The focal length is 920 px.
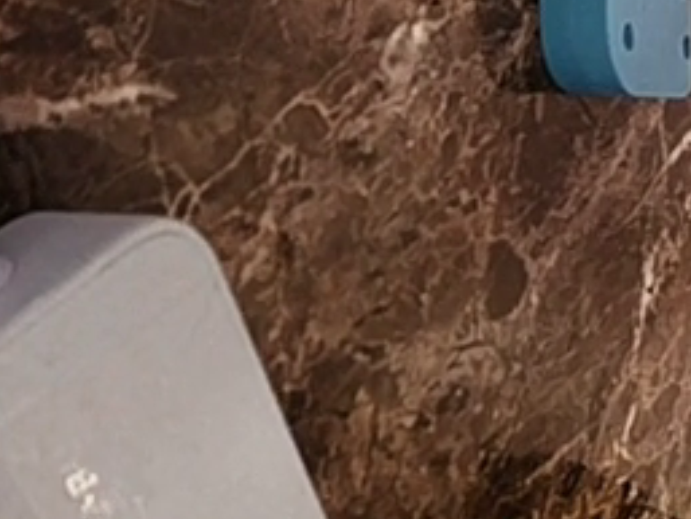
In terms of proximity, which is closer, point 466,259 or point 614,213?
point 466,259

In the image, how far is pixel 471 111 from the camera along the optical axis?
0.169 m

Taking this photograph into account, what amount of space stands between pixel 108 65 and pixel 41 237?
1.21 inches

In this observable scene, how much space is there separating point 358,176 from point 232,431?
0.063m

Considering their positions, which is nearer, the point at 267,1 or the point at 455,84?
the point at 267,1

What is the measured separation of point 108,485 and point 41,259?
0.022 metres

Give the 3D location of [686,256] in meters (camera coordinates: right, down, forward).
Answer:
(0.104, -0.001, 0.268)

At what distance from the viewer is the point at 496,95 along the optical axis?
176mm

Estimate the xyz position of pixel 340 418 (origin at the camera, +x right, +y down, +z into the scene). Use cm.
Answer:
(-0.1, 2.6, 15.0)

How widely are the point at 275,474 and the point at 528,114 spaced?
110 millimetres

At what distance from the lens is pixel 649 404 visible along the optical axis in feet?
0.843

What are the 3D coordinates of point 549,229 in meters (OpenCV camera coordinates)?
(0.044, -0.007, 0.198)

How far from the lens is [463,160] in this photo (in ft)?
0.556

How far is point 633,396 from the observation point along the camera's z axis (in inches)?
9.75

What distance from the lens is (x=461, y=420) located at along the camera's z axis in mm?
179

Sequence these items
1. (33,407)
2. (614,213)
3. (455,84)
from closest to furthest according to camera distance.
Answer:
1. (33,407)
2. (455,84)
3. (614,213)

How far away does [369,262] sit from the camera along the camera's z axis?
0.497ft

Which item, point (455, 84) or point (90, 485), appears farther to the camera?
point (455, 84)

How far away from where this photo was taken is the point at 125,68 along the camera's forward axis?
0.364ft

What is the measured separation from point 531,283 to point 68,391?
13.2cm

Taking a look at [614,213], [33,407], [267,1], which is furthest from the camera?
[614,213]

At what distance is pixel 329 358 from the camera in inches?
5.75

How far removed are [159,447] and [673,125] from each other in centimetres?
20.4
